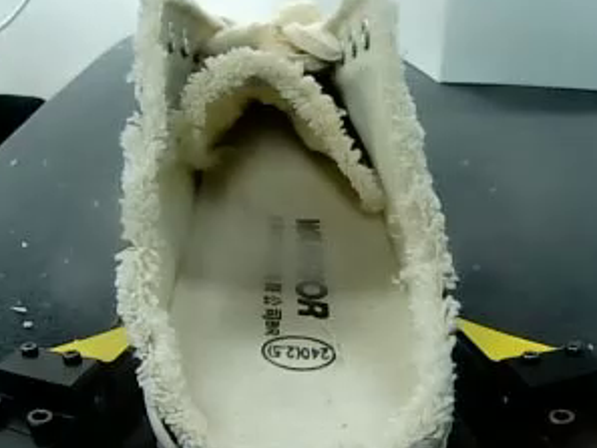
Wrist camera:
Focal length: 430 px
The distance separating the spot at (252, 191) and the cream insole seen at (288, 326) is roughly 6.1 centimeters.
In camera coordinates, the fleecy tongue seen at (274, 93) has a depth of 13.0 centimeters.
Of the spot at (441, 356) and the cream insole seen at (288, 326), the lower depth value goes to the spot at (441, 356).
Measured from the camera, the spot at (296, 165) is 16.1 centimeters away.
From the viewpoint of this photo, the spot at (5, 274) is 15.3 centimeters away.
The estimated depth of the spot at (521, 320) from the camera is 13.9 centimeters.
